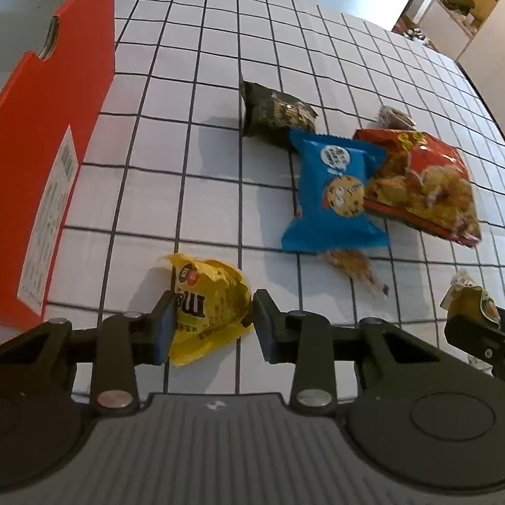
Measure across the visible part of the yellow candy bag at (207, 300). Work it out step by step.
Physical size ≈ 4.1 cm
Opposite edges: (206, 259), (210, 352)
Size in the image = sqrt((210 - 206)^2 + (352 - 259)^2) = 93 px
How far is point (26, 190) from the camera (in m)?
0.13
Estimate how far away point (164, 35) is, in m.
0.29
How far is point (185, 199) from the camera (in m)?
0.21
